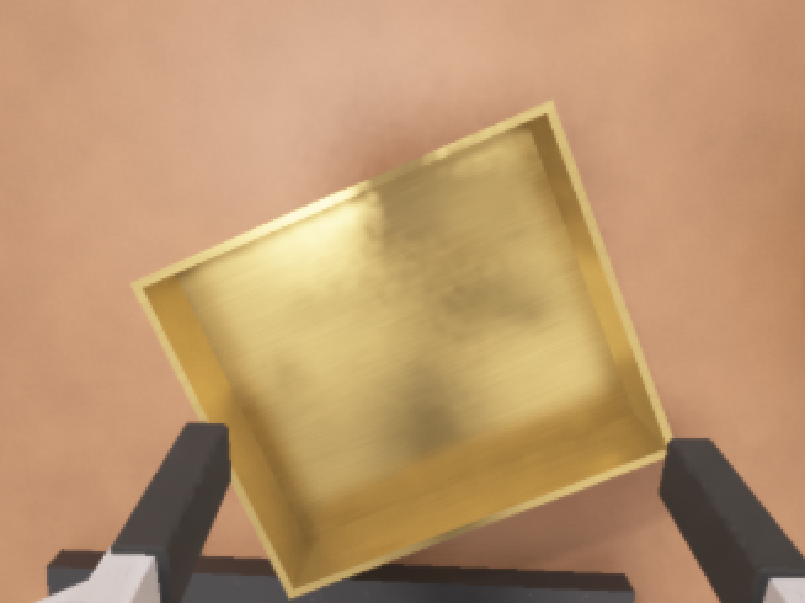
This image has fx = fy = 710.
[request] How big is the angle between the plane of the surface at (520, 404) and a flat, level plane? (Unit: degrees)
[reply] 0
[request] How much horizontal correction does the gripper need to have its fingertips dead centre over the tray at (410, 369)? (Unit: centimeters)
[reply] 0.8
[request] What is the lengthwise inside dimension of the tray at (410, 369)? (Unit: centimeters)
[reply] 11.5
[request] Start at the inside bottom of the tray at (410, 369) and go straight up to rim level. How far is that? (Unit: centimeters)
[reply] 2.9
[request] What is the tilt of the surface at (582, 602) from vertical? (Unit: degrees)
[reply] 89
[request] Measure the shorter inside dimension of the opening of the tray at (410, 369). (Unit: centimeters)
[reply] 9.8
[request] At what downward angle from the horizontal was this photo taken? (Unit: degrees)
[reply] 80
